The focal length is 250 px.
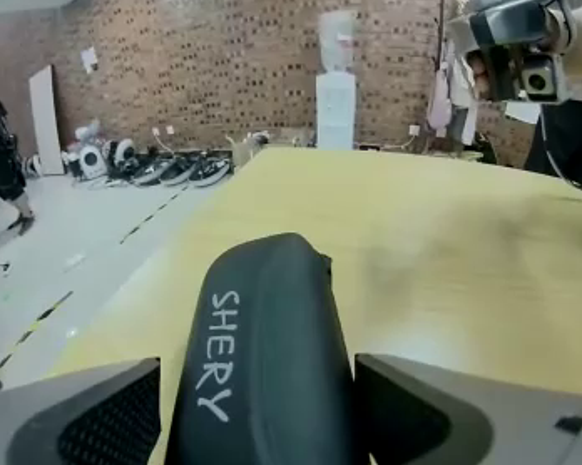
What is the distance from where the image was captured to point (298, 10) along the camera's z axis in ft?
5.87

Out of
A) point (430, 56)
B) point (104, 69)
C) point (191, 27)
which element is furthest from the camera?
point (104, 69)

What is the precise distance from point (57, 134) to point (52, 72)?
39.75 inches

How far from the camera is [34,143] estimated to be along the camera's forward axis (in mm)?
3113

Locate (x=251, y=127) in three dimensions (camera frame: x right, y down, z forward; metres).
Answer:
(-0.398, -1.108, 2.528)

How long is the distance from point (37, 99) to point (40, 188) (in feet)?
5.31

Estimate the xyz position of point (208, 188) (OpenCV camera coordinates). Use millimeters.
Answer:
(-738, -402, 2168)

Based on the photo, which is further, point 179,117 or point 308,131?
point 179,117

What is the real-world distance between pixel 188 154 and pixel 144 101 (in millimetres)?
962

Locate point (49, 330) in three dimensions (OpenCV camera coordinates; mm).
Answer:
(-1185, 500, 883)

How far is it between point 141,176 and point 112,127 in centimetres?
137.3

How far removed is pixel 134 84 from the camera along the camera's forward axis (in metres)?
2.47

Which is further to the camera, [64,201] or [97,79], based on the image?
[97,79]

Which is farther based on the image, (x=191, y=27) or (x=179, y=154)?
(x=179, y=154)

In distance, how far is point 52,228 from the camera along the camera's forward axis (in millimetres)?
1708

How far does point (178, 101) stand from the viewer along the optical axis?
251.1cm

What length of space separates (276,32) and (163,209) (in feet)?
6.15

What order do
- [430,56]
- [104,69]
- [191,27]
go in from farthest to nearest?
[104,69]
[191,27]
[430,56]

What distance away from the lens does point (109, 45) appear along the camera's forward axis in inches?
87.27

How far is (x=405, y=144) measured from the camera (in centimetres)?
221.6

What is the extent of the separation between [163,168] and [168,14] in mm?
1680

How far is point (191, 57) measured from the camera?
2.20 metres

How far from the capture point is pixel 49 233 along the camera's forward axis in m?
1.63
